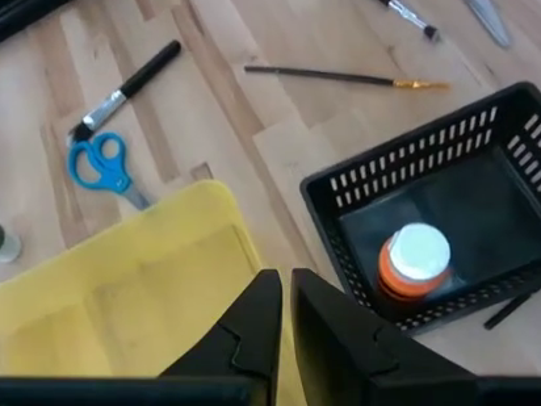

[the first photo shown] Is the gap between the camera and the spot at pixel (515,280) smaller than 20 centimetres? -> no
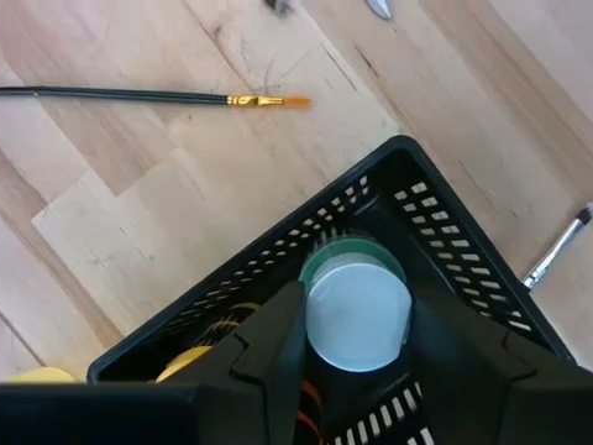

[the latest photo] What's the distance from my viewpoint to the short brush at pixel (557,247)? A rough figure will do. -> 19 centimetres
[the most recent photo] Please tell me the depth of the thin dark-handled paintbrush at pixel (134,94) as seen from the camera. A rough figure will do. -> 20 centimetres
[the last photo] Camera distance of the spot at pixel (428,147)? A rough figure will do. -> 19 centimetres
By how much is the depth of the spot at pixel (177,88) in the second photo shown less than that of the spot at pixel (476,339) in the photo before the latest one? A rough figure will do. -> 7 centimetres
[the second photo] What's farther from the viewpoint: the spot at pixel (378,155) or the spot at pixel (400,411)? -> the spot at pixel (400,411)
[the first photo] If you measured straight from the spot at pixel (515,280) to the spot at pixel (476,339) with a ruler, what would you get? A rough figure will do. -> 5 centimetres
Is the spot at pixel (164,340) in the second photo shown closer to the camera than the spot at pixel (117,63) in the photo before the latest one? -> yes
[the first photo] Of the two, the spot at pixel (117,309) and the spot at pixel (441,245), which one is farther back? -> the spot at pixel (117,309)
